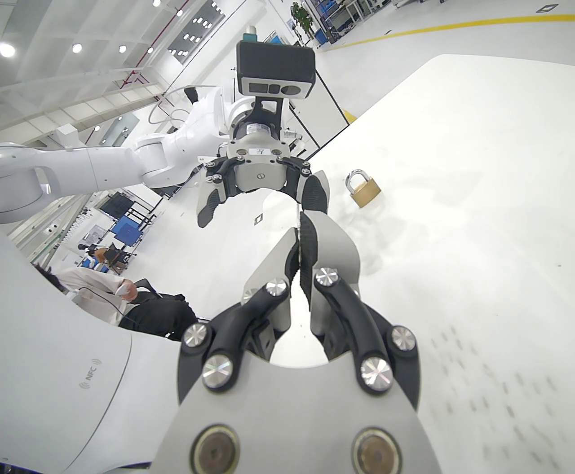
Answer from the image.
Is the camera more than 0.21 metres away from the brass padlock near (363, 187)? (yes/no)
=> yes
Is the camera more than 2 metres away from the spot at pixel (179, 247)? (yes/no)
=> yes
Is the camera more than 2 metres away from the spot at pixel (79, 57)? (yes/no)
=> yes
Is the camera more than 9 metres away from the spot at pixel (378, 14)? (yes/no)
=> no
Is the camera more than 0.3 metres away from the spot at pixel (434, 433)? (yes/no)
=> no
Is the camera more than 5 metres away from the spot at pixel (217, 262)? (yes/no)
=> no
